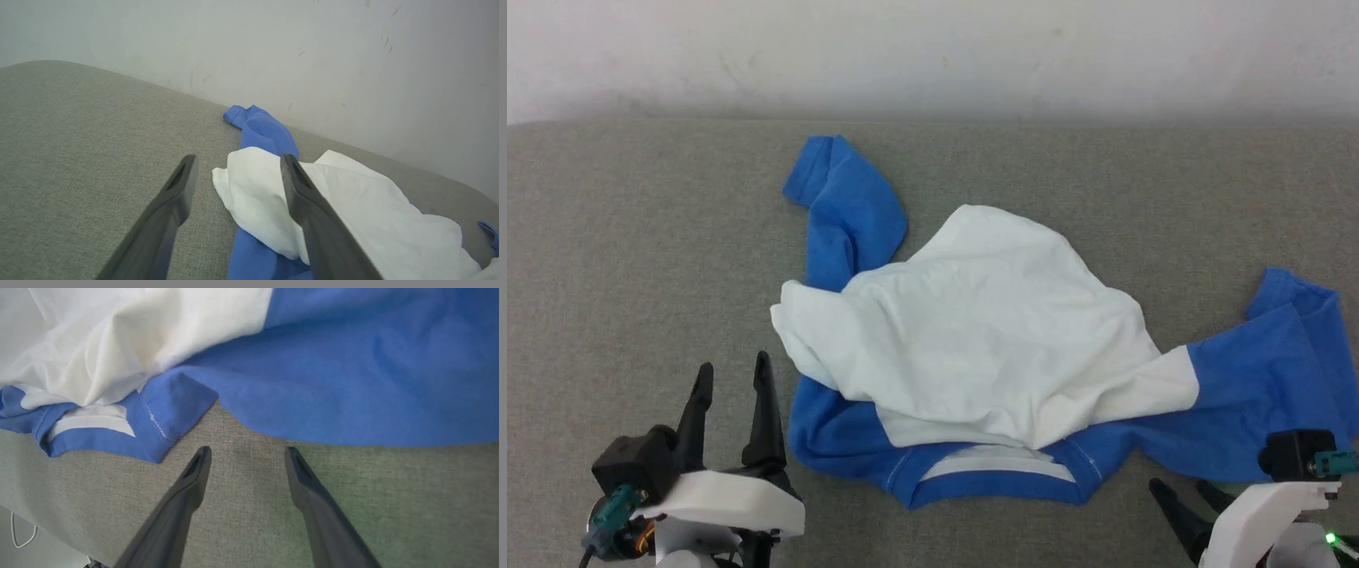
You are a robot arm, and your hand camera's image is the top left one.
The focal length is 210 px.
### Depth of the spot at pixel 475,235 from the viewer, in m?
approximately 0.294 m

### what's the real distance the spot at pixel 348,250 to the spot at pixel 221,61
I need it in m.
approximately 0.503 m

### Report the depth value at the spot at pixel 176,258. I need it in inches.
approximately 6.4 in

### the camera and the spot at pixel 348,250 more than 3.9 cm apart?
yes

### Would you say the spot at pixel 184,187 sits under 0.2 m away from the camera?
yes

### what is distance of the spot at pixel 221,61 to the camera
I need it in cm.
approximately 50.1 cm

